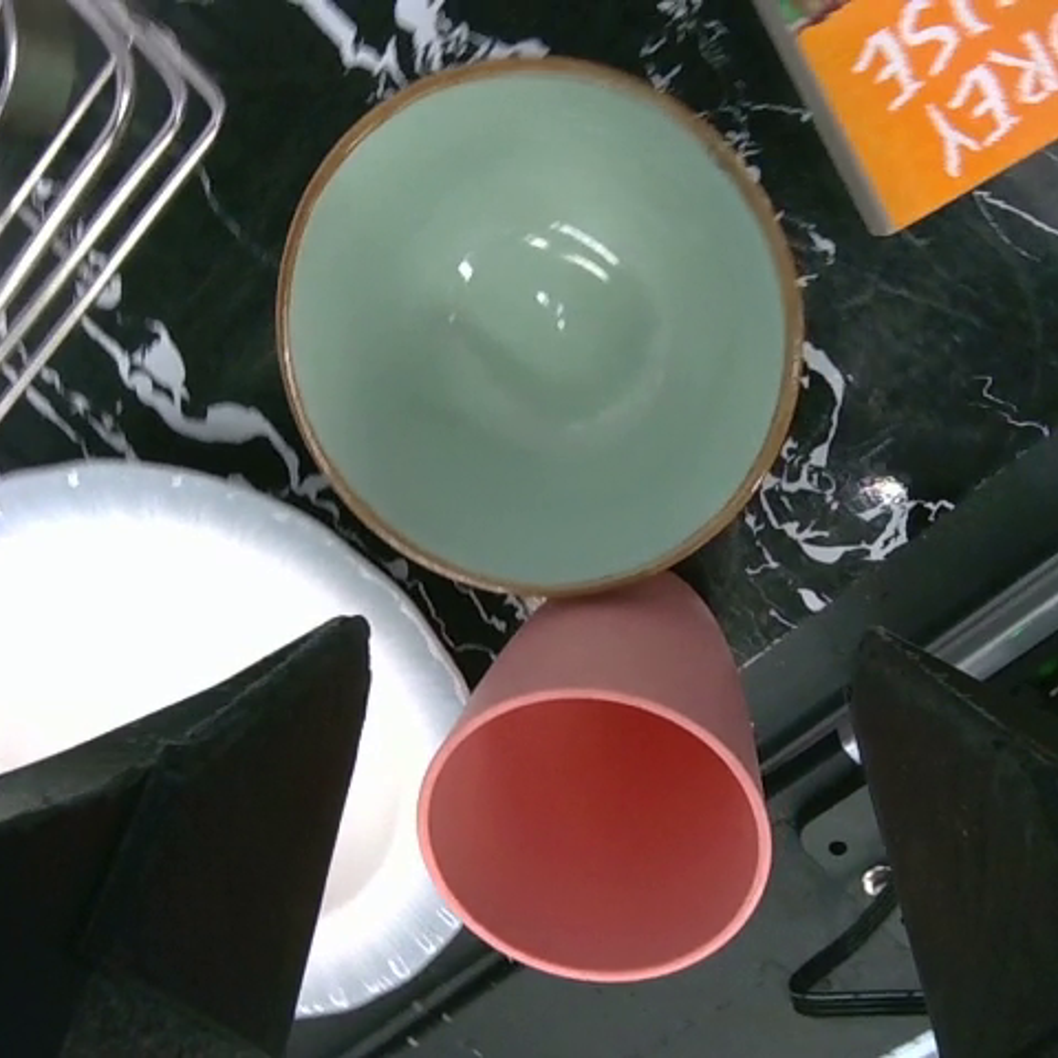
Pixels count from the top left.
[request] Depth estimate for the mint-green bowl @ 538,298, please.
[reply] Around 0.226 m
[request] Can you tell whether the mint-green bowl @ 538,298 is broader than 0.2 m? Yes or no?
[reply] No
